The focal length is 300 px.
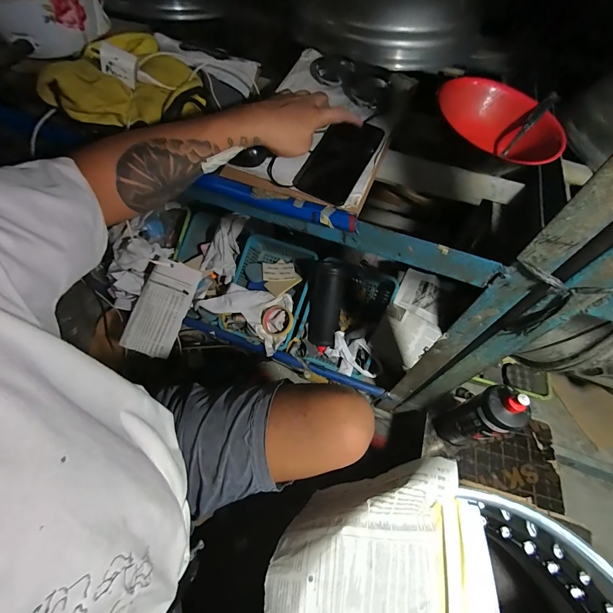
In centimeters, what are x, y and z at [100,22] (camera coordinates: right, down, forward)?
(-38.8, -53.6, 57.5)

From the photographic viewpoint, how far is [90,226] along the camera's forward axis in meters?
0.303

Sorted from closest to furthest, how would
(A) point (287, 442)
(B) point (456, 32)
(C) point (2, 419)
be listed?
(C) point (2, 419), (A) point (287, 442), (B) point (456, 32)

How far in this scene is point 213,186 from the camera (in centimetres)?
41.9

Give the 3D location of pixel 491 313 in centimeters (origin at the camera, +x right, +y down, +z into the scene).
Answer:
(26.3, 0.9, 43.2)

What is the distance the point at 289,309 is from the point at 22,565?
76.3 cm

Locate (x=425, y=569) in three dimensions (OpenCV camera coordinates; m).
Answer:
(0.172, 0.380, 0.441)

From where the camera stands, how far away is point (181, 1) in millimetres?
759

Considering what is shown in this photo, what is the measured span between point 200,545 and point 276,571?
204mm

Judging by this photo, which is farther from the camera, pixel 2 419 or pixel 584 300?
pixel 584 300

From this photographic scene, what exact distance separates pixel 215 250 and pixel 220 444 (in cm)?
66.0

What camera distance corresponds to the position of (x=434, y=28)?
0.665 meters

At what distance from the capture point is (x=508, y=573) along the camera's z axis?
62.3cm

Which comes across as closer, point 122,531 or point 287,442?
point 122,531

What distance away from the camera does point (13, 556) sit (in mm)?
164

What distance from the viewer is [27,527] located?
0.172 m

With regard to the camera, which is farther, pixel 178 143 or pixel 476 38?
pixel 476 38

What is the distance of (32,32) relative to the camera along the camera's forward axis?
1.667 ft

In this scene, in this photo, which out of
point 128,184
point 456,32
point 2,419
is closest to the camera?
point 2,419

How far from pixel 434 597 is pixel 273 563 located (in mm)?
232

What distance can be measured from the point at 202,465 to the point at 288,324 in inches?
18.77

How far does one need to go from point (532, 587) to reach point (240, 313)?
883 millimetres

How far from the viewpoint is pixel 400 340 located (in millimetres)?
842
